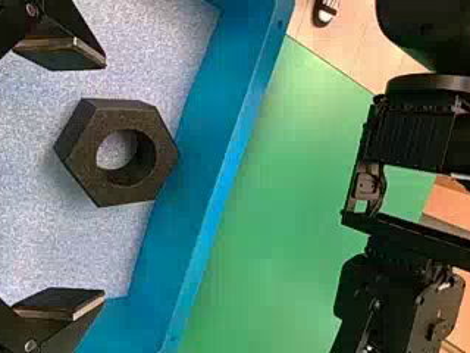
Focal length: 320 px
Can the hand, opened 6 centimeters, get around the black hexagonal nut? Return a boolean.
False
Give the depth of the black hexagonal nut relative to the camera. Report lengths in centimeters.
29.2 centimeters
